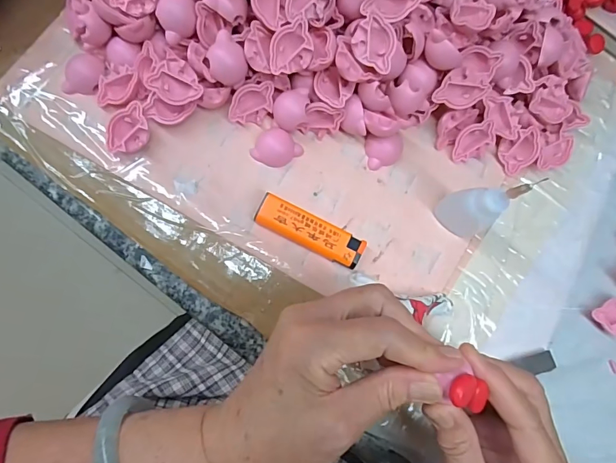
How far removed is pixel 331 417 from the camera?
0.631 feet

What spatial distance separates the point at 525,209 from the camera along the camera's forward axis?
330 millimetres

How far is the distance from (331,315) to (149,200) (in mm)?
167

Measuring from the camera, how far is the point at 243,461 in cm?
19.4

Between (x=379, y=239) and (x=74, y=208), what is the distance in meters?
0.223

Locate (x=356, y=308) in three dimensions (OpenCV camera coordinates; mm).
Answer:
(25, 41, 221)

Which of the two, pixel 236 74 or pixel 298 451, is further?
pixel 236 74

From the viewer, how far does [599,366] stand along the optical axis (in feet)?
1.054

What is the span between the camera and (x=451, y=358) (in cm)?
20.5

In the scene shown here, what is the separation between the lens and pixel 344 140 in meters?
0.324

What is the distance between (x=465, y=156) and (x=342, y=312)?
18.4 cm

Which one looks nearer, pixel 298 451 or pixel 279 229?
pixel 298 451

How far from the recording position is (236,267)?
0.983ft

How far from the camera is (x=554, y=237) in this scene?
0.330 meters

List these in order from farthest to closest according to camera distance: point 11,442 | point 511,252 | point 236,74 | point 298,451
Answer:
point 511,252 → point 236,74 → point 11,442 → point 298,451

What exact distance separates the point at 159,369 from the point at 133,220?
13.8 cm

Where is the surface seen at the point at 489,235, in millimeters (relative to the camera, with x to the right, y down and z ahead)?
(141, 3, 325)

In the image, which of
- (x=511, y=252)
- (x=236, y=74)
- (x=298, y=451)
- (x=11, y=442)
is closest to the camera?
(x=298, y=451)

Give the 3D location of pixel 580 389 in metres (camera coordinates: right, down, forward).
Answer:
(0.208, 0.120, 0.318)

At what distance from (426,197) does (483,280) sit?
0.076 m

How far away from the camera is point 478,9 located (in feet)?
0.951

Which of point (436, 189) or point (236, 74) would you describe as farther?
point (436, 189)

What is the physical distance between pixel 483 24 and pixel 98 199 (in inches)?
11.60
